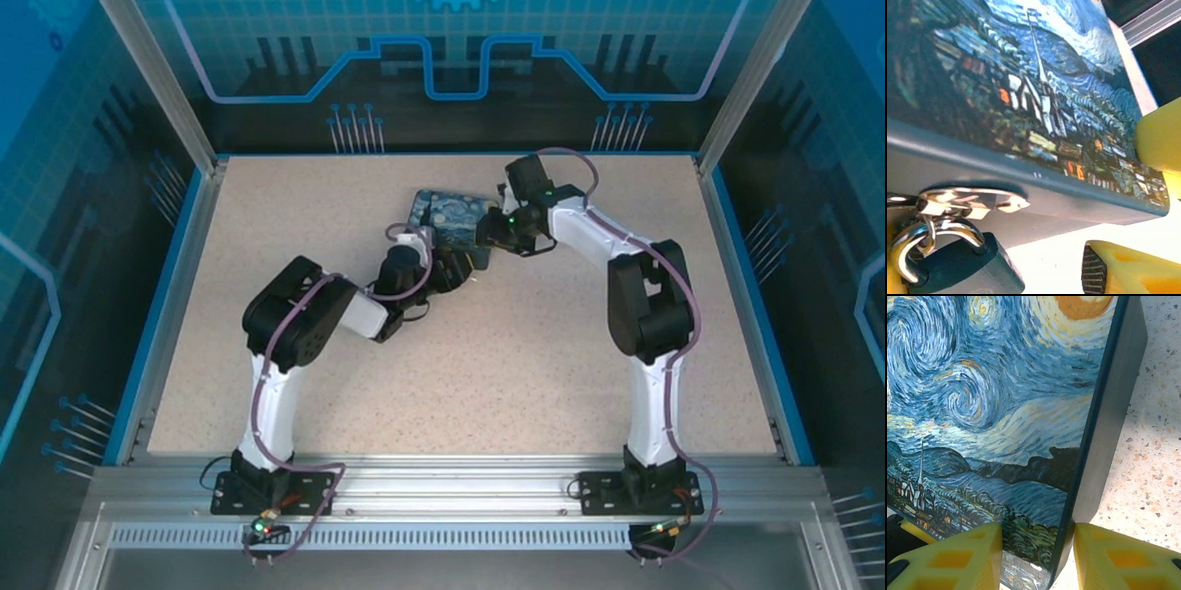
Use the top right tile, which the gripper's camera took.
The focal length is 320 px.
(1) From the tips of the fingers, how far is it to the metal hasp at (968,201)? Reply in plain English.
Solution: Something like 43 millimeters.
